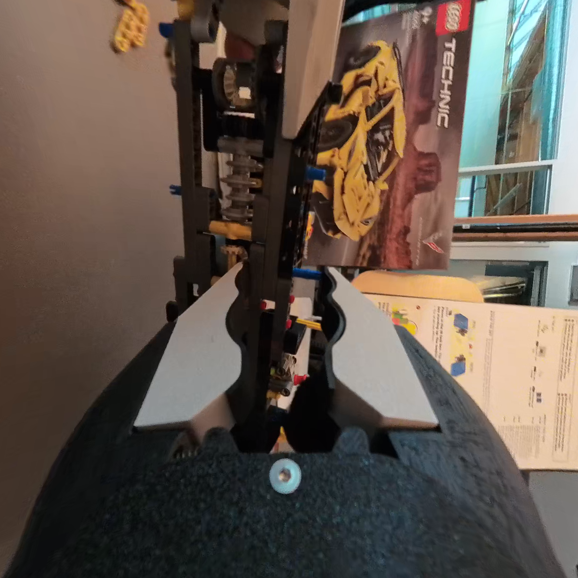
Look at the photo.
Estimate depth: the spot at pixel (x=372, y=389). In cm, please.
6.9 centimeters
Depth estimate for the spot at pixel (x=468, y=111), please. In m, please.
3.507 meters
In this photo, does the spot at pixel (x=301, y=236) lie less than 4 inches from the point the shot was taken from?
no
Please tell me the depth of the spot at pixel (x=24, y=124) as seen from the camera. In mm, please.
147 millimeters
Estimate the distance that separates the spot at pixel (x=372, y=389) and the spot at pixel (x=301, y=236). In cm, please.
9.5 centimeters
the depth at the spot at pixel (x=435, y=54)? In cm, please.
38.3 centimeters
